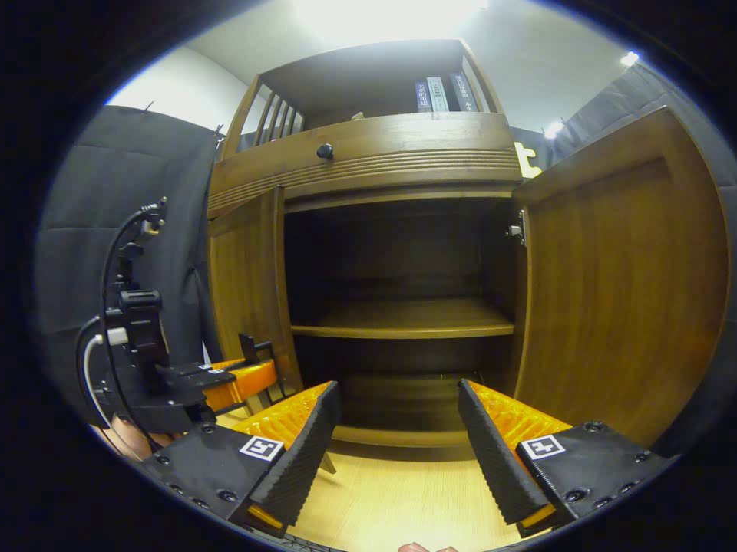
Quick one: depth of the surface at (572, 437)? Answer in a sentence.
Along the camera's viewing axis, the surface at (572, 437) is 4.6 cm out.
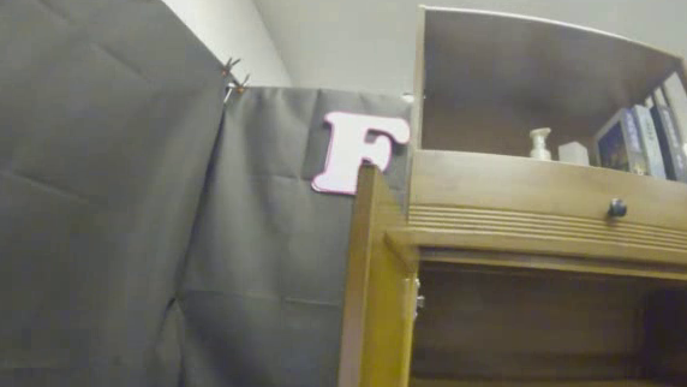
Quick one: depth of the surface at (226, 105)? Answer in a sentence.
Along the camera's viewing axis, the surface at (226, 105) is 150.5 cm out.
